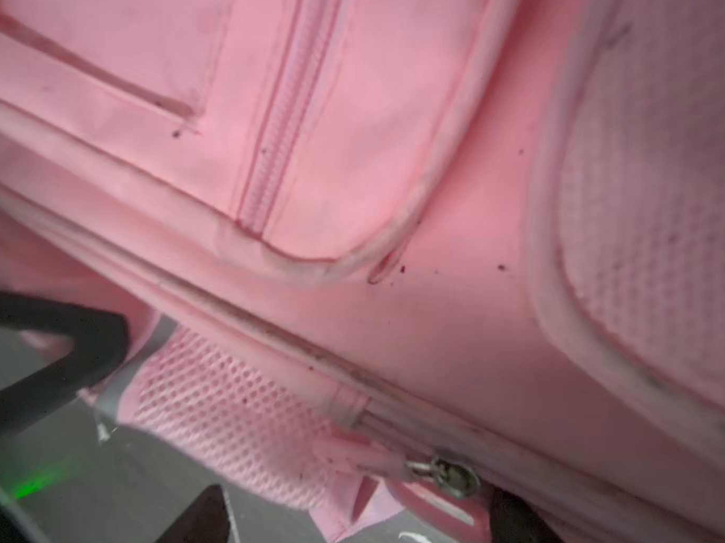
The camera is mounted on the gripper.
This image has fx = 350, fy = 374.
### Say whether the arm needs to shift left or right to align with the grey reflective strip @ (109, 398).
Left

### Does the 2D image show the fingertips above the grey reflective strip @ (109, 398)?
No

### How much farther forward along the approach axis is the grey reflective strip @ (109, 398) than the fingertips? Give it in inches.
Approximately 1.3 in

